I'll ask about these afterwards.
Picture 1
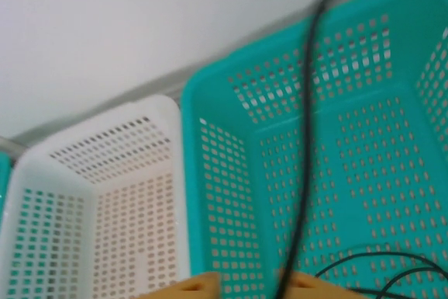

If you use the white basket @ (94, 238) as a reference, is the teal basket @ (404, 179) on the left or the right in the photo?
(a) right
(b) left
a
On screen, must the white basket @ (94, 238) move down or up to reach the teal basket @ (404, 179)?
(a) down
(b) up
b
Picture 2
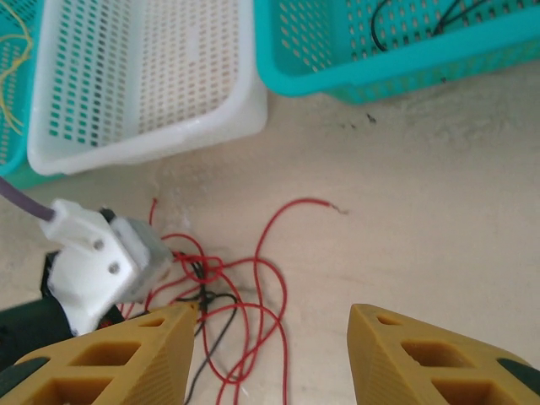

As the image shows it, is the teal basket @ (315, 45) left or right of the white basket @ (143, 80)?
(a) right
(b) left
a
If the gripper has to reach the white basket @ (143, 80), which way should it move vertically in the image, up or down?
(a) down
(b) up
b
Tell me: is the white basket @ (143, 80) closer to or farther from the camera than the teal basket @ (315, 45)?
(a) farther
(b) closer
a
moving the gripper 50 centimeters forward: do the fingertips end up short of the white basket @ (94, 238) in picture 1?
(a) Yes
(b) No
b
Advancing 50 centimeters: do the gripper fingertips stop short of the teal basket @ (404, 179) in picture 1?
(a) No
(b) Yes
a
